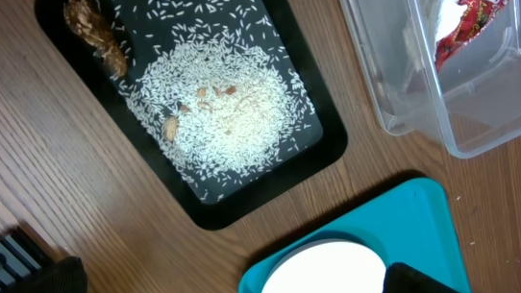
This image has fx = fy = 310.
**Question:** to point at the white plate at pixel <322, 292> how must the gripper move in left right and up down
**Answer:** Right by 4.9 inches; down by 11.5 inches.

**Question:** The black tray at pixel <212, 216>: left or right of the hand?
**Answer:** Left.

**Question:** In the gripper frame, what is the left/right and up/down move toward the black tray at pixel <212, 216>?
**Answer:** Left by 1.1 inches; down by 5.8 inches.

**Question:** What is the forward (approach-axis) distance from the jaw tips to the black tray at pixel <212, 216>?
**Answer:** Roughly 9.3 inches.

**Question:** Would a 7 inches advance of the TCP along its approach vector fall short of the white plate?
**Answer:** Yes.

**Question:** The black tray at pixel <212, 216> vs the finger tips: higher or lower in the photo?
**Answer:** Higher.

